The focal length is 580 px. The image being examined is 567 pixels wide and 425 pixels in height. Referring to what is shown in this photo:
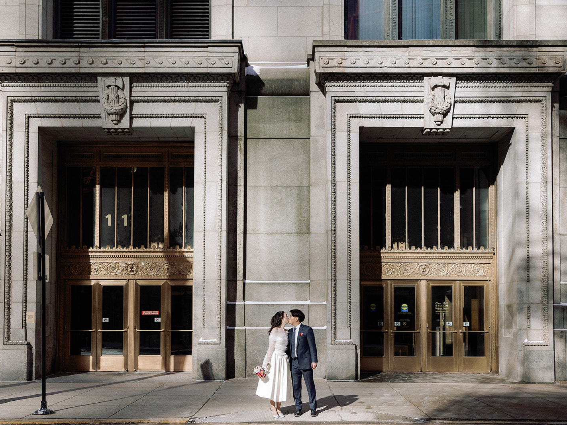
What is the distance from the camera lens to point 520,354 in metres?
14.1

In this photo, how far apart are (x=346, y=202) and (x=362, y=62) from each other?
3.51m

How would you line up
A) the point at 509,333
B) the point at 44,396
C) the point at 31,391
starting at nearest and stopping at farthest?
the point at 44,396, the point at 31,391, the point at 509,333

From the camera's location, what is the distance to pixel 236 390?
41.3 ft

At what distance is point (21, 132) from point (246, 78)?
5.85m

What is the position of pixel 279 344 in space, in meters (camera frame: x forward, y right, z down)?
(10.27, -0.07, 2.33)

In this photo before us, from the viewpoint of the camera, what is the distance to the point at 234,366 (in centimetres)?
1435

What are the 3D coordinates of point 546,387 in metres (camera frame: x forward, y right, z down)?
(13.39, 6.03, 4.02)

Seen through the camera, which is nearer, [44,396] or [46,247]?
[44,396]

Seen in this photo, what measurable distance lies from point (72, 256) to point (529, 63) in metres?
12.8

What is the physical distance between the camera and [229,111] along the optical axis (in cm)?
1492

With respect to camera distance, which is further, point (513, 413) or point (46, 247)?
point (46, 247)

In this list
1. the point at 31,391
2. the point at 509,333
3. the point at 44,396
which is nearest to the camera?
the point at 44,396

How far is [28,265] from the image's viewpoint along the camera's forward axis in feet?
47.2

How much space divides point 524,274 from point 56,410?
11.0 meters

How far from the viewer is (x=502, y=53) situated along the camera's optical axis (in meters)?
14.4

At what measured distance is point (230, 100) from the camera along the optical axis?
15.0m

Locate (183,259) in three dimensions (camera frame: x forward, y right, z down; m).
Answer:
(15.55, -2.67, 1.26)

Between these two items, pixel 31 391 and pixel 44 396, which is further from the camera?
pixel 31 391

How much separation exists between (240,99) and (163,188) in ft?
10.7

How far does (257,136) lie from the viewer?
1507 cm

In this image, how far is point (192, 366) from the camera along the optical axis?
1426 centimetres

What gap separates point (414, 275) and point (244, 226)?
4843mm
